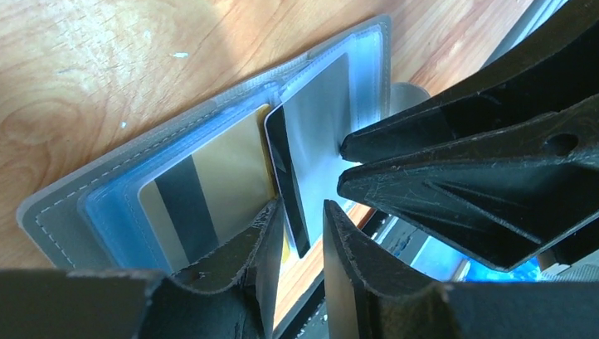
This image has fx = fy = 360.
Question: Could you figure out which of the spot at pixel 58,90 and the spot at pixel 324,96 is farther away?
Answer: spot at pixel 324,96

Question: Could you figure out which of the spot at pixel 168,145 and the spot at pixel 520,37 is farther away?
Answer: spot at pixel 520,37

Question: Could you figure out which of the spot at pixel 445,48 and the spot at pixel 188,63 is farther away?
Answer: spot at pixel 445,48

Question: At what distance from the camera does the spot at pixel 176,248 appear (cm)? Leave out the unit.
Answer: 11.3

Question: Let me check the distance from the spot at pixel 520,37 to the spot at pixel 58,90. In cm, please. Leave out the unit.
Answer: 43.9

Question: Could you tell me how far apart the spot at pixel 445,48 and the spot at pixel 168,145 really are (cm)? Leave out the unit.
Answer: 20.8

